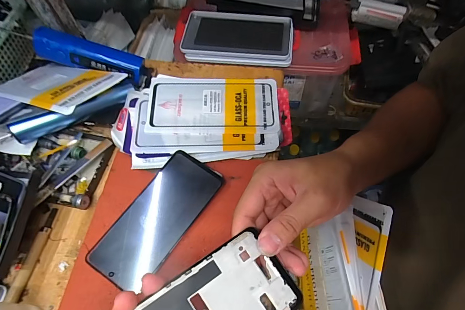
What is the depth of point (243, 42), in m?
0.48
